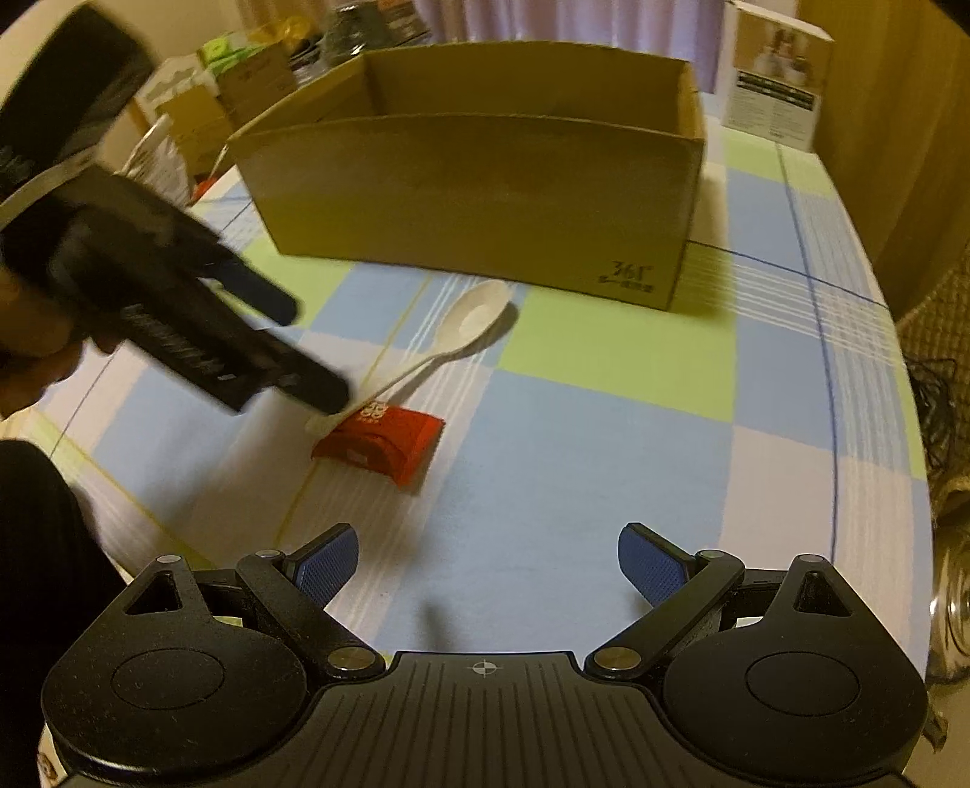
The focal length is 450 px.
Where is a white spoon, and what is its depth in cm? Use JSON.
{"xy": [476, 310], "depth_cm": 28.8}
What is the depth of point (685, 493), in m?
0.213
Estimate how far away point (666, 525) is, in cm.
20.6
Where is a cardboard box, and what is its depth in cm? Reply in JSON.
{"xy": [544, 162], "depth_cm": 21.7}
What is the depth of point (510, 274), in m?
0.301
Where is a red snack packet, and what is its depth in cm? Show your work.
Location: (385, 439)
Edge pixels: (367, 469), (389, 405)
Size in pixels = sqrt((389 - 367)^2 + (469 - 405)^2) = 68 px
Physical size ≈ 3.7 cm
Distance = focal length * physical size / size in pixels = 450 * 3.7 / 68 = 24.5 cm
